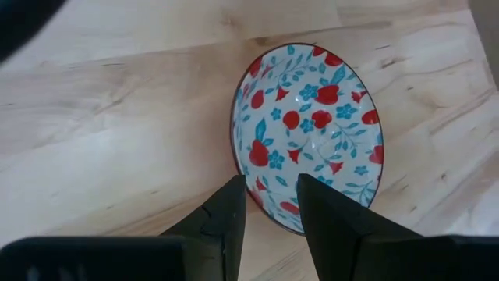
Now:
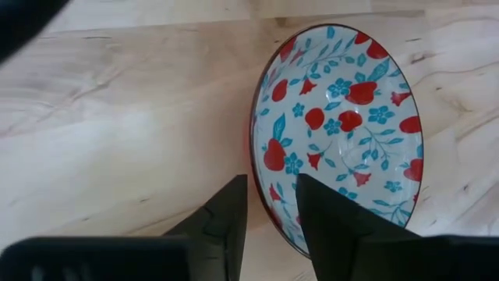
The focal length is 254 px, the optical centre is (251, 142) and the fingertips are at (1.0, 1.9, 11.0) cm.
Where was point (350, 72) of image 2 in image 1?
[315, 79]
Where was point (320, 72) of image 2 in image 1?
[290, 80]
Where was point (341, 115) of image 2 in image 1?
[314, 114]
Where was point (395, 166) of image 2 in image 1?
[362, 153]
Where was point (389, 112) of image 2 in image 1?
[352, 109]
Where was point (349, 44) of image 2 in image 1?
[309, 57]
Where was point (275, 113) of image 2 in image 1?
[256, 118]
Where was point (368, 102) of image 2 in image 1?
[334, 102]
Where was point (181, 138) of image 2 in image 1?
[179, 142]
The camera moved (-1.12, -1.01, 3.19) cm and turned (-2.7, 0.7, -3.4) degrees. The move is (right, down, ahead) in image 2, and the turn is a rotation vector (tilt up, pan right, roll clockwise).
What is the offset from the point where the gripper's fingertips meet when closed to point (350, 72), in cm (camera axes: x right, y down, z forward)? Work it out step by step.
Same point in image 1: (315, 79)
Lens distortion: small
Corrected for the turn = (315, 79) rotated by (2.7, -0.7, 3.4) degrees = (317, 70)
Parallax in x = 317 − 350 = -33 px
Pixels from centre = 317 − 251 = 66 px
Depth = (focal length × move right − pixels from centre × move ahead) / parallax = (254 × (-1.12) − 66 × 3.19) / (-33) = (-284.48 − 210.54) / (-33) = -495.02 / (-33) = 15.0 cm
Right of the camera = (x − centre x) × depth / focal length = (350 − 251) × 15.0 / 254 = 5.8 cm
Down from the camera = (y − centre y) × depth / focal length = (72 − 142) × 15.0 / 254 = -4.1 cm
Offset = (right, down, depth) − fingertips = (5.8, -4.1, 15.0) − (1.0, 1.9, 11.0) = (4.8, -6.0, 4.0) cm
Between the fingers? no
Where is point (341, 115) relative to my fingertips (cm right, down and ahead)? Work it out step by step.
Same point in image 1: (314, 114)
Lens distortion: small
Corrected for the turn = (314, 114) rotated by (2.7, -0.7, 3.4) degrees = (313, 106)
Parallax in x = 313 − 341 = -28 px
Pixels from centre = 313 − 251 = 62 px
Depth = (focal length × move right − pixels from centre × move ahead) / parallax = (254 × (-1.12) − 62 × 3.19) / (-28) = (-284.48 − 197.78) / (-28) = -482.26 / (-28) = 17.2 cm
Right of the camera = (x − centre x) × depth / focal length = (341 − 251) × 17.2 / 254 = 6.1 cm
Down from the camera = (y − centre y) × depth / focal length = (115 − 142) × 17.2 / 254 = -1.8 cm
Offset = (right, down, depth) − fingertips = (6.1, -1.8, 17.2) − (1.0, 1.9, 11.0) = (5.1, -3.7, 6.2) cm
Between the fingers? no
